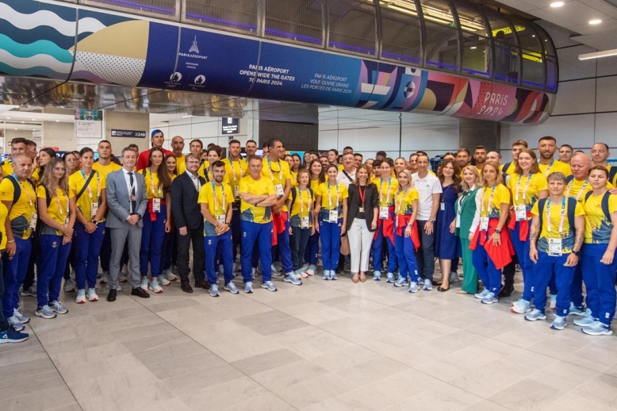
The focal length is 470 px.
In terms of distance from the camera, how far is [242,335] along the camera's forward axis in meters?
5.03

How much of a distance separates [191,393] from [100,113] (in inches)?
524

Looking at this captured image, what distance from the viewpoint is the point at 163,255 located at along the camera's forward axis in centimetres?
717

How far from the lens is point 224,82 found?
6.51 m

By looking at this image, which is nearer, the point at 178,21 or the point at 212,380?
the point at 212,380

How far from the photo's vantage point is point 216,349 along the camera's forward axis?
4.59 meters

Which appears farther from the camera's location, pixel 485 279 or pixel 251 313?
pixel 485 279

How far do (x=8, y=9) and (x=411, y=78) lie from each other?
6.60 meters

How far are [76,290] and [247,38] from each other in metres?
4.25

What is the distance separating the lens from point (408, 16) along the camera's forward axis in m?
8.94

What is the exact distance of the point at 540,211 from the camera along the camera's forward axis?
242 inches

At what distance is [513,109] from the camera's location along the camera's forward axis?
11604mm

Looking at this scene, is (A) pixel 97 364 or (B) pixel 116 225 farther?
(B) pixel 116 225

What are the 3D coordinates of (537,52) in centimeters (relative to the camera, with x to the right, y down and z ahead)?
(544, -377, 1219)

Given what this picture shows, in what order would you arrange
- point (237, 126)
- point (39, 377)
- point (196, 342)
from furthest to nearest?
point (237, 126)
point (196, 342)
point (39, 377)

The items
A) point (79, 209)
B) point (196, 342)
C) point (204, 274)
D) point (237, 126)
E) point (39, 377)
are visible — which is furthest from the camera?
point (237, 126)

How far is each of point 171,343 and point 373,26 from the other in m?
6.30

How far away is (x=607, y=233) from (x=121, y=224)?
18.7 ft

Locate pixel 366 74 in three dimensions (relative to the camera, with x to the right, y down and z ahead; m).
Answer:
(0.92, -2.24, 8.13)

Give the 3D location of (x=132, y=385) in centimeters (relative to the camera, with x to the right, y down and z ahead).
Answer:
(-144, 144, 377)

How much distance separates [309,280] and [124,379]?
4.10 meters

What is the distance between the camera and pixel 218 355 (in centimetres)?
445

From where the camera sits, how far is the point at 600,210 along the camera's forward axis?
5686mm
